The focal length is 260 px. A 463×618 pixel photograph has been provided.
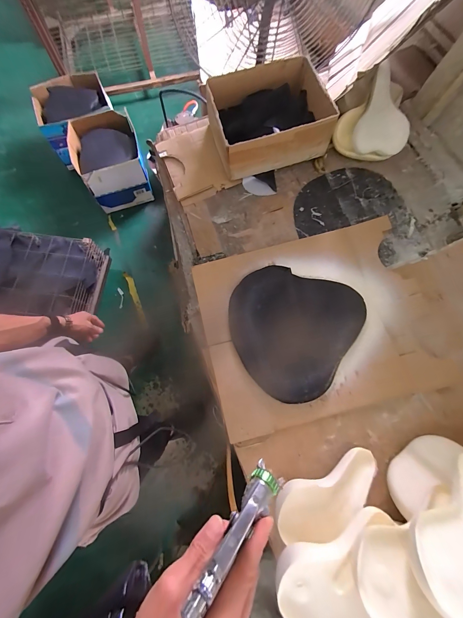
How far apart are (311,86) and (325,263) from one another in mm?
560

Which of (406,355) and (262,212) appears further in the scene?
(262,212)

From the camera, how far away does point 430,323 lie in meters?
0.74

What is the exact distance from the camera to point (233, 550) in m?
0.23

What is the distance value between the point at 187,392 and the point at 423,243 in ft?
4.07

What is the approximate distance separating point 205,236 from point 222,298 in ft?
0.69

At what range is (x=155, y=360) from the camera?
1460 mm

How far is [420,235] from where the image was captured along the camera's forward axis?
2.623ft

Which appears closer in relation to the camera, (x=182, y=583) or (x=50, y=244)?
(x=182, y=583)

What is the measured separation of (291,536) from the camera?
0.59m

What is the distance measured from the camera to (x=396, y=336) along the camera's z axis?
0.73 m

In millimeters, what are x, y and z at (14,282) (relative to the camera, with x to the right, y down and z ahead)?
(-1080, -139, 1225)

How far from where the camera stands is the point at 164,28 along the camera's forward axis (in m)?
1.71

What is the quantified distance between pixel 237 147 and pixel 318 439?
31.00 inches

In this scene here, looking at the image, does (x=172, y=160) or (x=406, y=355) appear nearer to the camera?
(x=406, y=355)

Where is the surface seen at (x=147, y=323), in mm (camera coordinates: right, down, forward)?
(-505, 78, 1534)

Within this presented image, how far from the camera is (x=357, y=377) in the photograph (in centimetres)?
69.7

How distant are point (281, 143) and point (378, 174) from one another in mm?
366

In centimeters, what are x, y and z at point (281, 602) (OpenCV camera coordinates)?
(8.9, 53.3, 52.5)

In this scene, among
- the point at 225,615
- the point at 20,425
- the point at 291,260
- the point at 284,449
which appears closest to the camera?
the point at 225,615

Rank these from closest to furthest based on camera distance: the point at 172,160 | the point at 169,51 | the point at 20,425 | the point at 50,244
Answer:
the point at 20,425
the point at 172,160
the point at 50,244
the point at 169,51

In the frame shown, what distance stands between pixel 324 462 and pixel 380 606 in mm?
228

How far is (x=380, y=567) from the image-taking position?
1.614 ft
